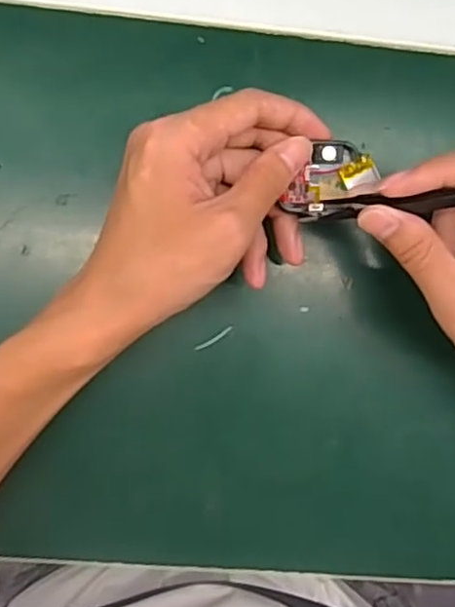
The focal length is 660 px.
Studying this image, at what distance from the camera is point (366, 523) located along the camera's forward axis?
1.233 feet

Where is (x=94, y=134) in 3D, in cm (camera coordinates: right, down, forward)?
(-7.5, -9.5, 36.2)

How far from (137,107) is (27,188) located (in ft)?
0.25

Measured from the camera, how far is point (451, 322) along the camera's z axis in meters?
0.29

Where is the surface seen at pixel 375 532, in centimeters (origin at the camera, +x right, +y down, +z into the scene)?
(8.1, 12.1, 37.6)

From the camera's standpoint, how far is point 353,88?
14.49 inches

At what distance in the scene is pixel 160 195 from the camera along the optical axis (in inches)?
11.07

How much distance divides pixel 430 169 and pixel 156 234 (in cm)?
12.1

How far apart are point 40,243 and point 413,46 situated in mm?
241

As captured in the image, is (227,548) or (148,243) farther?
(227,548)

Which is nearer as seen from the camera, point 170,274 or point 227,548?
point 170,274

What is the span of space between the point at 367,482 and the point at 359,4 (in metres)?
0.27

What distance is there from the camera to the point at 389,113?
14.54 inches

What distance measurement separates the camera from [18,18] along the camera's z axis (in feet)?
1.17

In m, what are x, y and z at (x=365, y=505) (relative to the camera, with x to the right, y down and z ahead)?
(0.076, 0.107, 0.375)

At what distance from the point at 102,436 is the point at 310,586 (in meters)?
0.24

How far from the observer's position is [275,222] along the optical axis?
13.15 inches

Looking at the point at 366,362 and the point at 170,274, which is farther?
the point at 366,362

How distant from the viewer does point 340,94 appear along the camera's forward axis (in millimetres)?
368

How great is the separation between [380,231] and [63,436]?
0.642 ft

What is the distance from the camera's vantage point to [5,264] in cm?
36.0
